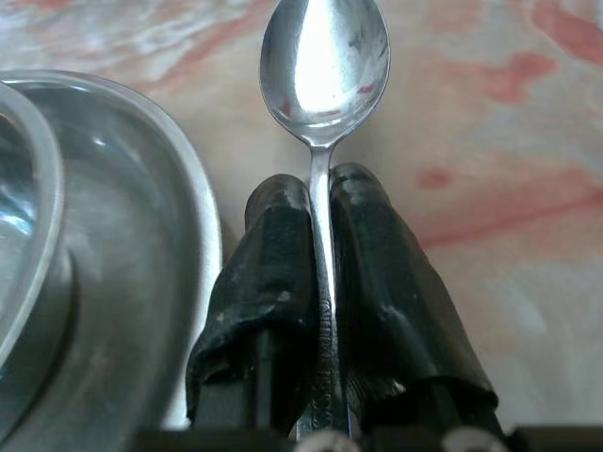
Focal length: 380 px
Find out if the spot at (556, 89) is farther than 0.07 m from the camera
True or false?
true

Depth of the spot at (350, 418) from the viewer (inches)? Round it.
3 in

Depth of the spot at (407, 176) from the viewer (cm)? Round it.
14 cm

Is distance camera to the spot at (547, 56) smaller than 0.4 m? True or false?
true

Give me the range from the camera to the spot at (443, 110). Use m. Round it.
0.16 m

